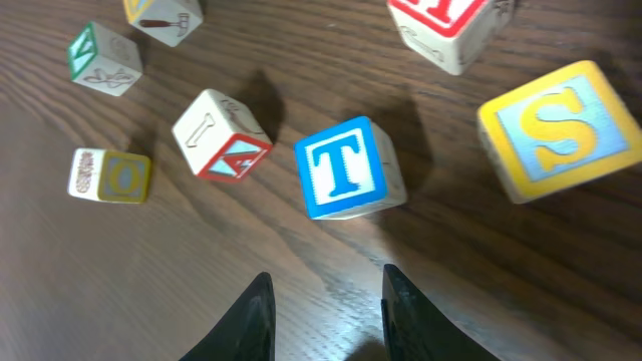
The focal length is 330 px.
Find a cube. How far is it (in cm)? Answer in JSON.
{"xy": [560, 134], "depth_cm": 8.5}
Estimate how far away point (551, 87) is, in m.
0.088
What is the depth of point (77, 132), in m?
0.254
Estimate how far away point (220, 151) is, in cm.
14.2
